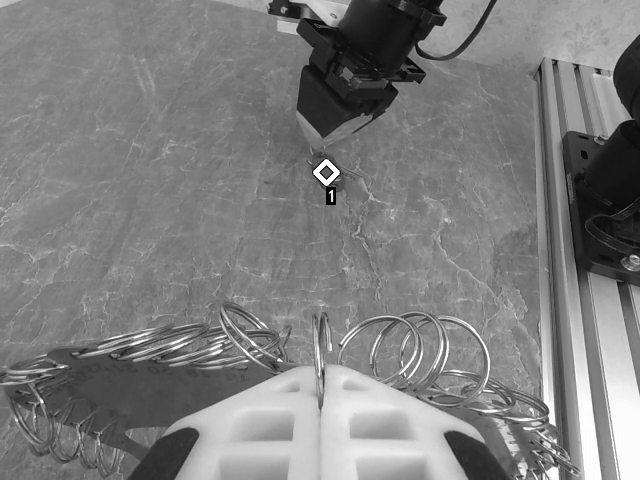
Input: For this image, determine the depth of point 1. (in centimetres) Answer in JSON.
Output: {"estimate_cm": 34.5}
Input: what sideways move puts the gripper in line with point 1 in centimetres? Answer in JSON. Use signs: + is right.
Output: {"right_cm": 0.5}
